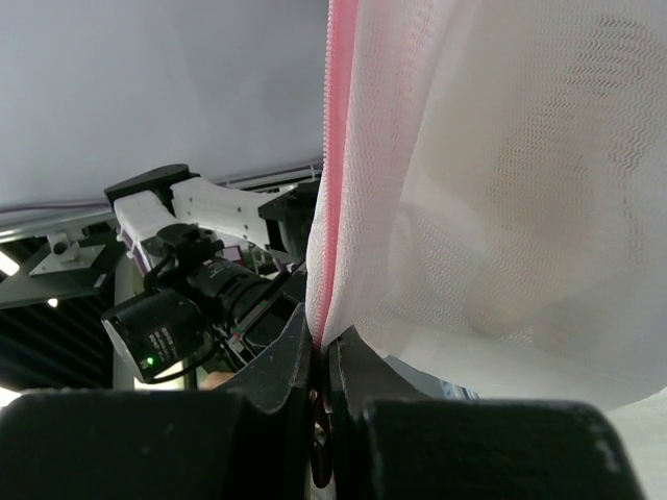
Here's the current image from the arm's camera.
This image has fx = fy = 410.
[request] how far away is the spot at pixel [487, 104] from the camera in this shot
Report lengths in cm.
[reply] Around 18.4 centimeters.
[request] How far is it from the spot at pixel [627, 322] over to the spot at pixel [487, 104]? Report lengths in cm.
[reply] roughly 11.5 centimeters
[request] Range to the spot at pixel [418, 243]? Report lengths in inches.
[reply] The depth is 7.5 inches.
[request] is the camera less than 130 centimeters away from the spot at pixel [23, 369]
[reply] no
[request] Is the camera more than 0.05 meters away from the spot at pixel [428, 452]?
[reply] no
